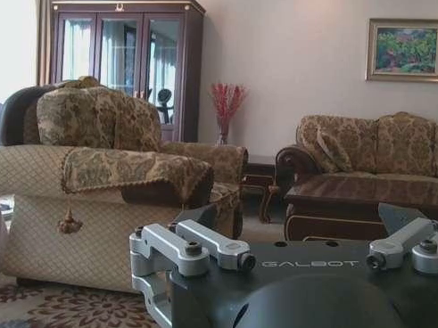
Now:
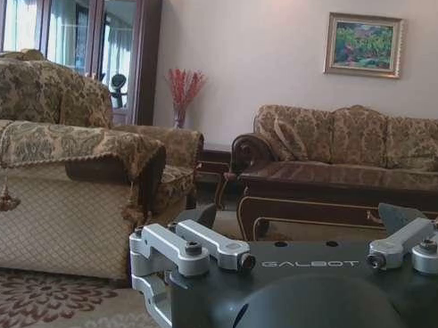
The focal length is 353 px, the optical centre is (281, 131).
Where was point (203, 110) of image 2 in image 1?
[246, 123]
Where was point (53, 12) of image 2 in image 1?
[105, 35]
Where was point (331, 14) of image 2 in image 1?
[371, 20]
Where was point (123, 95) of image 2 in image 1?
[169, 109]
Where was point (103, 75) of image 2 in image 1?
[150, 91]
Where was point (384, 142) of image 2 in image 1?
[432, 150]
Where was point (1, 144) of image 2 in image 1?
[64, 171]
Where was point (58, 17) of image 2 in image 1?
[109, 40]
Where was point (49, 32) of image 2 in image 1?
[101, 55]
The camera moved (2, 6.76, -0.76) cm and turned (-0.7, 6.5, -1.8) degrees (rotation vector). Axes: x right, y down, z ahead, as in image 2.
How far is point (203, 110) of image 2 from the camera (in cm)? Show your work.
Same point in image 1: (246, 123)
Lens distortion: small
Without the rotation = (246, 123) rotated by (0.7, -6.5, 1.8) degrees = (205, 117)
Parallax in y = 117 - 110 = 7 px, too small to triangulate
Depth by eye ~ 379.6 cm
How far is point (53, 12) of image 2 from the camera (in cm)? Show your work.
Same point in image 1: (105, 35)
Lens distortion: small
Without the rotation = (105, 35) rotated by (0.7, -6.5, 1.8) degrees = (54, 17)
Parallax in y = 17 - 12 = 5 px, too small to triangulate
Depth by eye ~ 346.0 cm
